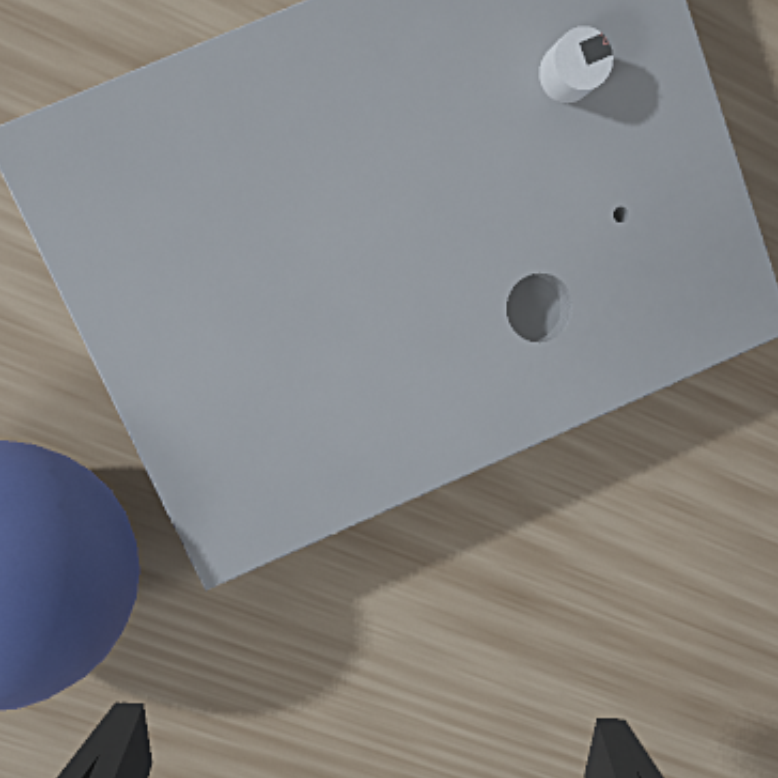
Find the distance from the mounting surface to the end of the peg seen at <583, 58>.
1.3 centimeters

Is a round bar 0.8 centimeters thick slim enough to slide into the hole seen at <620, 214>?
nope

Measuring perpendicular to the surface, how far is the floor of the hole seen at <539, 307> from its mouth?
1.0 centimeters

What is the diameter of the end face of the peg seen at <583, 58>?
1.4 centimeters

